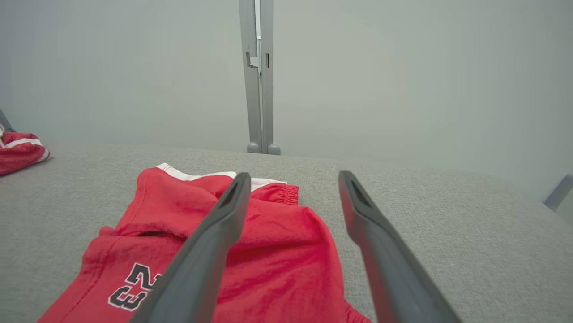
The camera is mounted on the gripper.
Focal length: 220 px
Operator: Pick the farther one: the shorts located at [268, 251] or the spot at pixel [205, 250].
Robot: the shorts located at [268, 251]
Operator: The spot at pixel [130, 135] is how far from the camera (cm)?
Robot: around 75.5 centimetres
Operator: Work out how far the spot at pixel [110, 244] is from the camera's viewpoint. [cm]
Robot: around 19.1 centimetres
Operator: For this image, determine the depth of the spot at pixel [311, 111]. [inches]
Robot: around 25.2 inches
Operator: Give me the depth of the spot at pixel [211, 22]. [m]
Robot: around 0.548 metres
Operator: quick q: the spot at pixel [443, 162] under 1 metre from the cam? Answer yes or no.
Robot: yes
